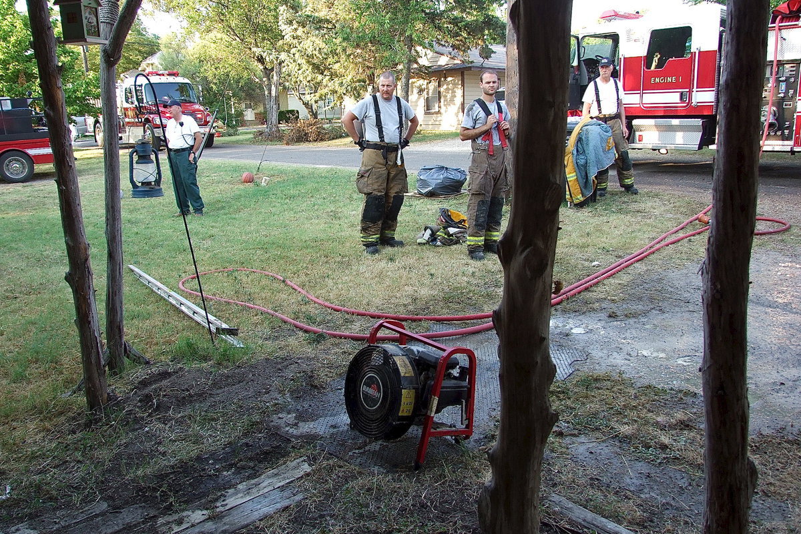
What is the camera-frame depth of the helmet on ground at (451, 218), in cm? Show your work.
Edges: (437, 220), (467, 220)
Real size across the line of sight: about 36.8 cm
Apparent size = 467 - 437 = 30 px
Focal length: about 630 px
Depth = focal length * real size / apparent size = 630 * 36.8 / 30 = 772.8 cm
